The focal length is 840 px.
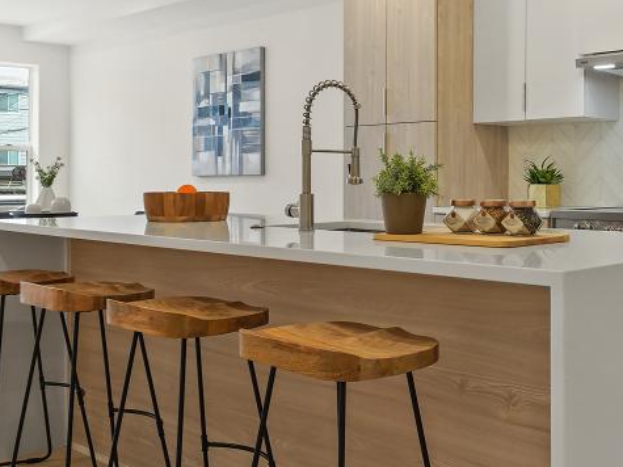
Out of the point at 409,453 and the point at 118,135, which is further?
the point at 118,135

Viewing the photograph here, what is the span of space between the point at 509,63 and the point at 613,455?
3333mm

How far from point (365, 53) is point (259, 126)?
2.31 metres

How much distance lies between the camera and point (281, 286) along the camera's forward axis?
264 centimetres

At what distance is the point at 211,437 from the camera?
300cm

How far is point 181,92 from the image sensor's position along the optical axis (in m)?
8.30

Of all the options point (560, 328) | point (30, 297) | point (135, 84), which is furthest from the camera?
point (135, 84)

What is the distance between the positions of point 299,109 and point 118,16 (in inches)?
88.7

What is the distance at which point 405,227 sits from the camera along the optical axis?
232 centimetres

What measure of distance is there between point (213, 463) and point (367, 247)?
1240mm

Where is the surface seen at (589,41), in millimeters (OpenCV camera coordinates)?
(1391, -966, 4009)

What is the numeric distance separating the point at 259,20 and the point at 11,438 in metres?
4.55

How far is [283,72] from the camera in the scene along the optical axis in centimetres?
709

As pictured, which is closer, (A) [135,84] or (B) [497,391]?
(B) [497,391]

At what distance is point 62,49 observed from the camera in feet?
32.5

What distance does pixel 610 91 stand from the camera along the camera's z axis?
429cm

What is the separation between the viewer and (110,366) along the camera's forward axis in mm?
3541

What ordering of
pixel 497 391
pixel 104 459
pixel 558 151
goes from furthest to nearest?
pixel 558 151, pixel 104 459, pixel 497 391

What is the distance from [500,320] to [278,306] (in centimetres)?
90

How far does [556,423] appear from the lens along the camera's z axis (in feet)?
4.83

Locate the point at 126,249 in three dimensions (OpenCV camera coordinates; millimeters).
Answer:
(-680, 52, 3477)

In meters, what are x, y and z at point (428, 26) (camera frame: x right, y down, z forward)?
(0.66, -1.17, 4.67)

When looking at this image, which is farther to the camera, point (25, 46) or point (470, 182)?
point (25, 46)
